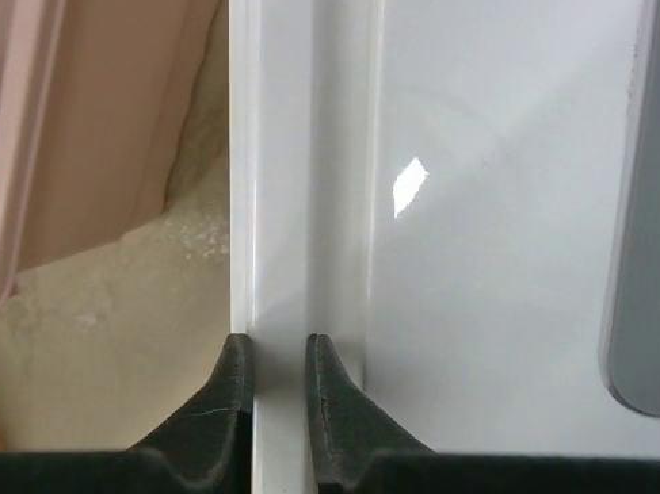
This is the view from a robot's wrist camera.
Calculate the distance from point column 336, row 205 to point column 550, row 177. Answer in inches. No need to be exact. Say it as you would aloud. two inches
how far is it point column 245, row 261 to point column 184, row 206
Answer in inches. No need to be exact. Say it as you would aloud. nine inches
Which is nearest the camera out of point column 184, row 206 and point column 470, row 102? point column 470, row 102
